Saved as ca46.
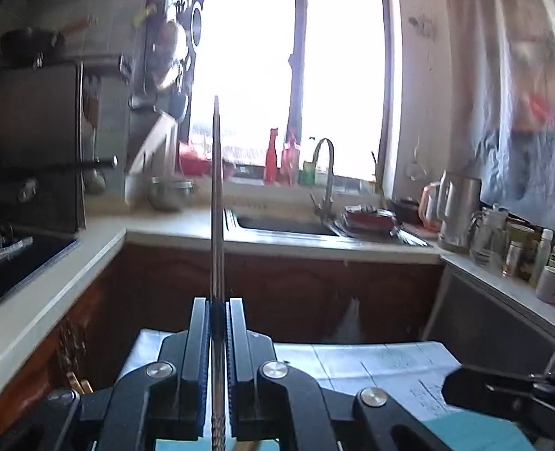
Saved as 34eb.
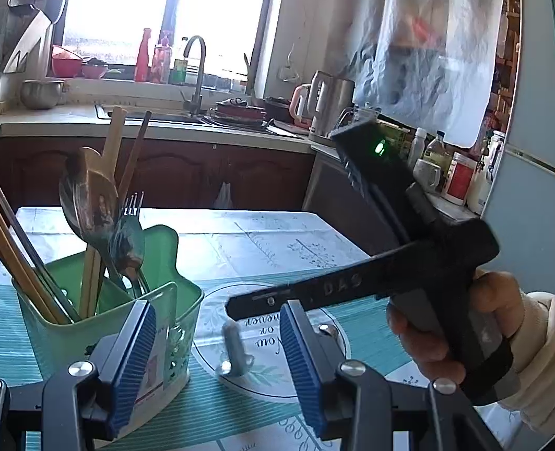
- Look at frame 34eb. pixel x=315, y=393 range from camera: 8 cm.
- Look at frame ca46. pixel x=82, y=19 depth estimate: 77 cm.
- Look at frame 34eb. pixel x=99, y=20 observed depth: 111 cm.
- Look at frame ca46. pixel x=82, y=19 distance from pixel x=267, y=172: 103 cm.
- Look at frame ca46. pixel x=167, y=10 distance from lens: 85 cm.
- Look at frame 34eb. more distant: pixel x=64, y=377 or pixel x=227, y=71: Pixel x=227, y=71.
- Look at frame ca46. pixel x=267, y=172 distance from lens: 148 cm.
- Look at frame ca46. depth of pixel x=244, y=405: 7 cm.
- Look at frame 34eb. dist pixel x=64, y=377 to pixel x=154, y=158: 95 cm.
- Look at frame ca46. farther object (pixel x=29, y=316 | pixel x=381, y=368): Pixel x=381, y=368.
